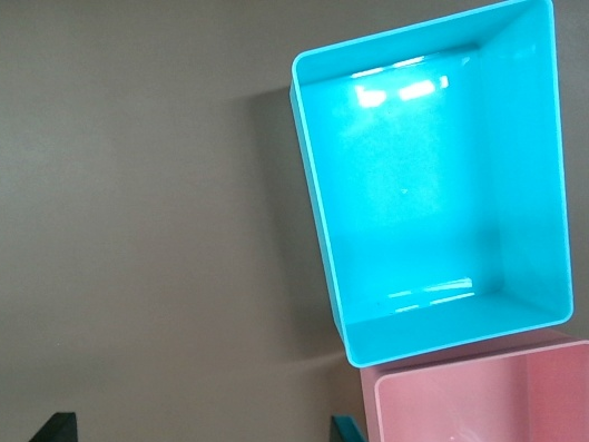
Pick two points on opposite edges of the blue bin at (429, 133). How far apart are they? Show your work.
Real size ~ 31.8 cm
Edges: (416, 25), (477, 339)
Size in the image = sqrt((477 - 416)**2 + (339 - 25)**2) = 320 px
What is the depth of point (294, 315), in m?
0.546
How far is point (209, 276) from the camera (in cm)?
53.4
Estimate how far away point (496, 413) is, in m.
0.577
